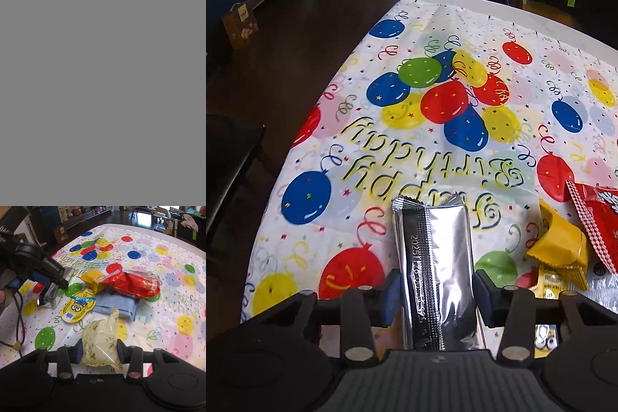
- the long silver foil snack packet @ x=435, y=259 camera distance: 14.6cm
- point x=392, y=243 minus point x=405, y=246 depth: 3.3cm
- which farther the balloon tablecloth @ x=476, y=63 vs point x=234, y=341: the balloon tablecloth @ x=476, y=63
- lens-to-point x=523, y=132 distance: 22.8cm
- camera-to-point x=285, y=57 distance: 133.0cm
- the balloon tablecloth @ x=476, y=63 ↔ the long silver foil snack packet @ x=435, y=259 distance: 23.3cm
